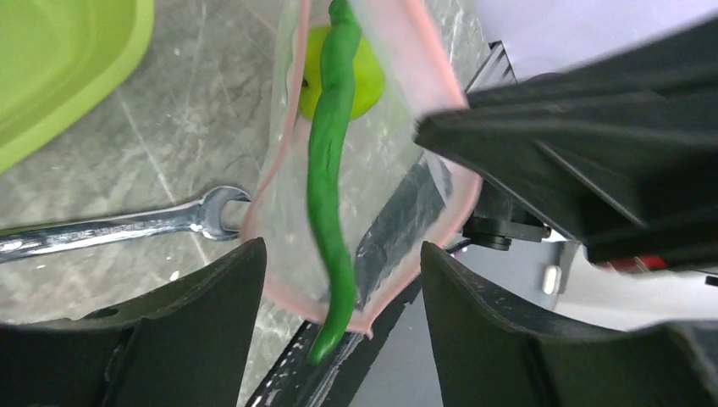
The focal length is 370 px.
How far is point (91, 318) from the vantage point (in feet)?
0.251

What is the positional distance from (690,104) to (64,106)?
9.41 inches

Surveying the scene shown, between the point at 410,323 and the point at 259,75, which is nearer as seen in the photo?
the point at 259,75

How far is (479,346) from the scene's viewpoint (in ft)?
0.252

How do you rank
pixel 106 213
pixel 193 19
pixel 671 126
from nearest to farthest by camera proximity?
pixel 671 126 → pixel 106 213 → pixel 193 19

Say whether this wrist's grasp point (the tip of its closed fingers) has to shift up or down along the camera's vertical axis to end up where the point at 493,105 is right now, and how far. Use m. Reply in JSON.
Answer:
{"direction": "up", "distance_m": 0.048}

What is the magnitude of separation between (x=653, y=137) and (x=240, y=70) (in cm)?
29.2

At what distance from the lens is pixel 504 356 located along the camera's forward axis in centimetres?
6.4

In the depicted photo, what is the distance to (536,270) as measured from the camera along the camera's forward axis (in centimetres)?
73.8

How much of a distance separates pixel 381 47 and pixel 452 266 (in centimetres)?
6.6

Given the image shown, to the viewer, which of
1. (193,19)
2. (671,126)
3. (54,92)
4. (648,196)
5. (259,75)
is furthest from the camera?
(259,75)

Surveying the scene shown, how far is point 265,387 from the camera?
1.145ft

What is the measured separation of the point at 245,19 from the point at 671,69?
0.983 ft

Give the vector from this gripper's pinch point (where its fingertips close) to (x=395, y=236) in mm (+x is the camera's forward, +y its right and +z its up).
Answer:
(283, 51, -19)

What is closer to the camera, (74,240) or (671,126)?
(671,126)

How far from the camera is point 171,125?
275mm

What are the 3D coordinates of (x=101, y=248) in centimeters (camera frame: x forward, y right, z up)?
(25.3, -17.9, -2.9)

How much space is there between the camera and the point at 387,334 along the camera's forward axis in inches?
17.78

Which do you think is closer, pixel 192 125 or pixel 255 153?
pixel 192 125

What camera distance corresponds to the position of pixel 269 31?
1.050 feet

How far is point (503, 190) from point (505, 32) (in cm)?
52.5

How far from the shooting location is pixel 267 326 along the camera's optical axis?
34.5cm

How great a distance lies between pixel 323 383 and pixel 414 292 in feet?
0.532

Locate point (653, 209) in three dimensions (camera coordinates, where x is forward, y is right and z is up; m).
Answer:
(0.118, 0.096, -0.001)

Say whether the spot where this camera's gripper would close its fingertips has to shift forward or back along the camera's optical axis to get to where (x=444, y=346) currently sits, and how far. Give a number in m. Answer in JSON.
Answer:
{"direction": "back", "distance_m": 0.043}

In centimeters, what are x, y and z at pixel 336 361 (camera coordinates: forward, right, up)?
(40.1, -2.4, -17.1)

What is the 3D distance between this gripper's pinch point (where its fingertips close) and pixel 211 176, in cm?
19.2
